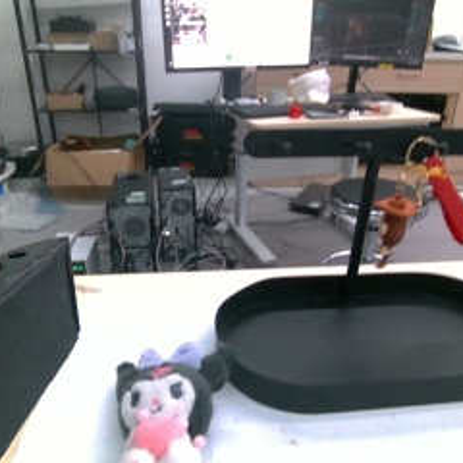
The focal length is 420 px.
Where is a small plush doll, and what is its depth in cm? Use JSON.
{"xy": [166, 388], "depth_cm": 27.6}
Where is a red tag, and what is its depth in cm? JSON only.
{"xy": [456, 215], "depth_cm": 35.5}
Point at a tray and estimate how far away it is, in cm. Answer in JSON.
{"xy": [377, 350], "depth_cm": 39.2}
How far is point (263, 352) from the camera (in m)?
0.386
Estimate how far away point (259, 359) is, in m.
0.377
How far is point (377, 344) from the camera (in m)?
0.400
